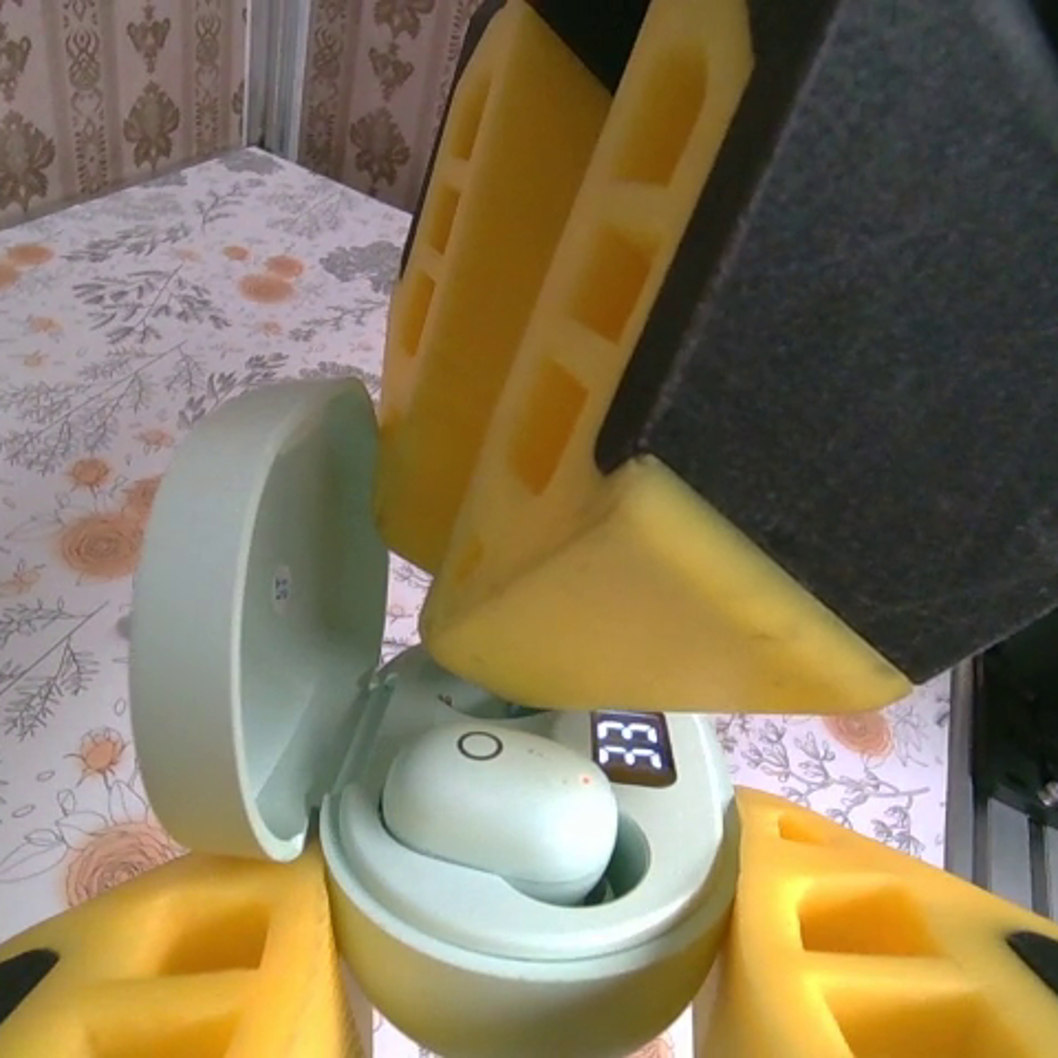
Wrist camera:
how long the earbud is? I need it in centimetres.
2.0 cm
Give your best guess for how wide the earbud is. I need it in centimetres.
1.3 cm
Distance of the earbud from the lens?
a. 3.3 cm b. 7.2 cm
b.
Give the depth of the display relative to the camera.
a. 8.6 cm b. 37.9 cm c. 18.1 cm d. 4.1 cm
a.
